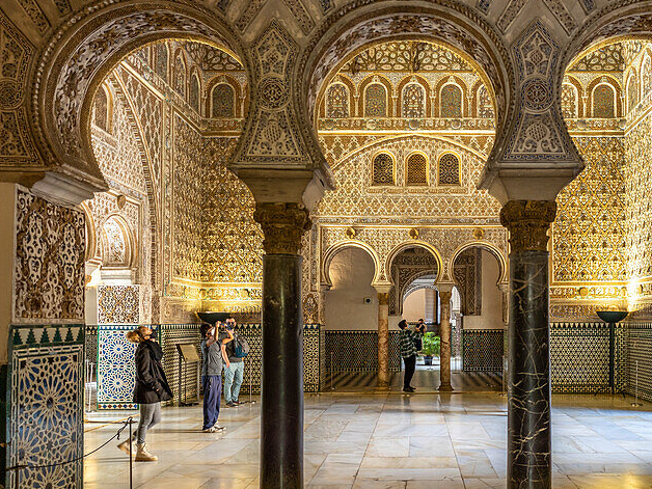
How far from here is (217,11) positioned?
15.2ft

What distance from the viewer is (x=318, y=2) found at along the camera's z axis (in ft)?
15.1

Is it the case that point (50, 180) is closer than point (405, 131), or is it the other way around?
point (50, 180)

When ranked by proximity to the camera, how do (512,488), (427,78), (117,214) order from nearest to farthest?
(512,488) → (117,214) → (427,78)

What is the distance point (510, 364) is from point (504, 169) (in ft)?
3.69

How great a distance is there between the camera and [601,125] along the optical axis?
15.3 meters

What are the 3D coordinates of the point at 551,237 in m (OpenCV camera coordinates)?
(4.54, -0.15, 15.57)

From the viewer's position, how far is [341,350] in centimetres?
2060

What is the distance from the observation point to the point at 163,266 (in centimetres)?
1320

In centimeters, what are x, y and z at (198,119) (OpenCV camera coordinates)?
(-239, -236, 1524)

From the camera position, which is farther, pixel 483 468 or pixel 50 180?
pixel 483 468

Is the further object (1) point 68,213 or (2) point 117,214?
(2) point 117,214

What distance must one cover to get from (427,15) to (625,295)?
11612 millimetres

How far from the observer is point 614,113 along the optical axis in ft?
49.9

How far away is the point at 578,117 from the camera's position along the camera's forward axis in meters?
15.4

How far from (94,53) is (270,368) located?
227 cm

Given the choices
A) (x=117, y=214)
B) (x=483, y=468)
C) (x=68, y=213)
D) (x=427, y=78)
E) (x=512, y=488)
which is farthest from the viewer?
(x=427, y=78)

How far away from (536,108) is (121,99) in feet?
28.8

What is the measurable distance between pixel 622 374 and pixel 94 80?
12.5 metres

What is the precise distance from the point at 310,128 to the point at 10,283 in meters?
1.86

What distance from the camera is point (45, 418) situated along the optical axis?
4.74 metres

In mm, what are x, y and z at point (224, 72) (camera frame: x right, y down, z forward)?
(-1934, -3328, 15462)

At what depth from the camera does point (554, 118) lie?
4413 mm
